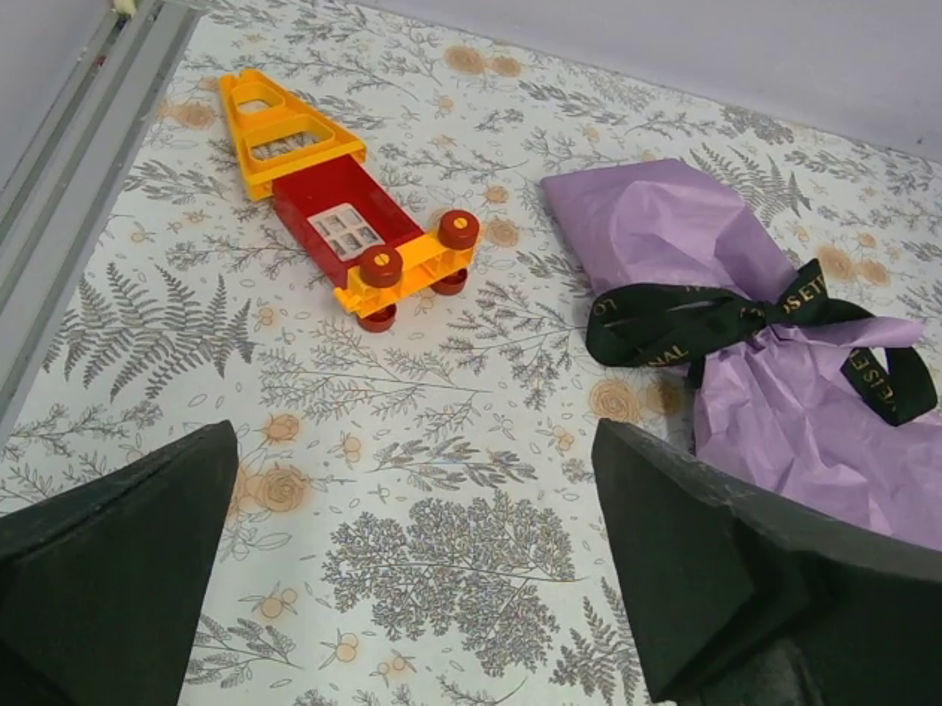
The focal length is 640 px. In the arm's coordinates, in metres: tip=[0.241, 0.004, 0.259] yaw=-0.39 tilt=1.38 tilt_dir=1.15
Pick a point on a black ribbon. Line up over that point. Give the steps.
Black ribbon: pixel (659, 326)
Spot straight below the gripper: (330, 594)
Offset right in the image ≈ 0.209 m
Offset up in the image ≈ 0.177 m
Image right, in the arm's axes = (cos(yaw), sin(yaw)) = (cos(-0.39), sin(-0.39)) = (0.925, -0.380)
Image up, in the arm's axes = (-sin(yaw), cos(yaw)) = (0.380, 0.925)
Move = offset right * image right + offset up * image up = 0.209 * (0.925, -0.380) + 0.177 * (0.380, 0.925) = (0.261, 0.084) m
Goal = tip + move = (0.241, 0.004) + (0.261, 0.084) = (0.502, 0.088) m
Length of the move = sqrt(0.261^2 + 0.084^2) = 0.274 m
Lined up already (within 0.02 m)? 0.274 >= 0.02, so no
